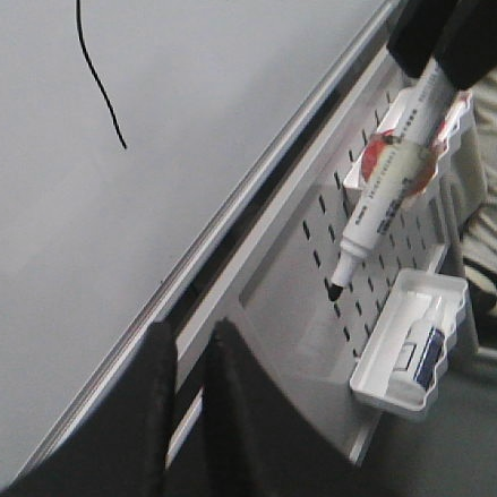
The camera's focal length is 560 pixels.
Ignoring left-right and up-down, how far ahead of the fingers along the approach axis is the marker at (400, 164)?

About 3.9 inches, forward only.

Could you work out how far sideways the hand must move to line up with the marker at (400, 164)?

It's 3.1 inches right.

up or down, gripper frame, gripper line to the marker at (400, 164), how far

The marker at (400, 164) is 0.5 inches up.

